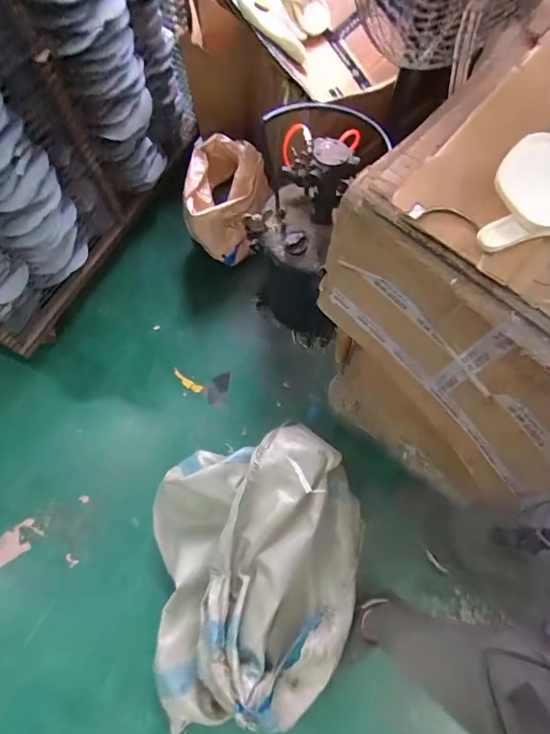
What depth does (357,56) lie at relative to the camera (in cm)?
142.5

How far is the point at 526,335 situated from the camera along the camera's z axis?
2.176 ft

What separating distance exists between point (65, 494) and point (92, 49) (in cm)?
135.4

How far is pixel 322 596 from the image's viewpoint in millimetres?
1094

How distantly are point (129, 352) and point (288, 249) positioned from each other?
2.471 feet

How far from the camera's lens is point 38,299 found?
135.4 cm

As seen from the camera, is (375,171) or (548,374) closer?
(548,374)

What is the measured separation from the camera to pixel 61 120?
115.5 centimetres

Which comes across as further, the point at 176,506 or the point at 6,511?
the point at 6,511

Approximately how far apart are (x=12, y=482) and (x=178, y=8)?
171.6cm

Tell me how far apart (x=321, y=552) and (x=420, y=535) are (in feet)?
1.136

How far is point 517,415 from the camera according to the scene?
746 mm

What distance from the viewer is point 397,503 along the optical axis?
4.243ft

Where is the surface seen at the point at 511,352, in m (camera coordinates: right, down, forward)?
(0.411, -0.025, 0.696)

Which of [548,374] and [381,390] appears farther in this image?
[381,390]

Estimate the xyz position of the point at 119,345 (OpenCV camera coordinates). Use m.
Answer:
(-0.590, -0.082, 1.514)

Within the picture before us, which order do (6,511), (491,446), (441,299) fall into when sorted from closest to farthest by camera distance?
(441,299), (491,446), (6,511)

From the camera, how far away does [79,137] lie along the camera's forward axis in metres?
1.238

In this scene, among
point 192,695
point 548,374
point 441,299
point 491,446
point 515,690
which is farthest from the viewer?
point 192,695

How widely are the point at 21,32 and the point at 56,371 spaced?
0.978m

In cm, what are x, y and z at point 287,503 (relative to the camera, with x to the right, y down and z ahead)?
(3.4, 36.8, 108.1)

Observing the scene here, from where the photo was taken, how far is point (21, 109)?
1045mm

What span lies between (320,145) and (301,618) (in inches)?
47.30
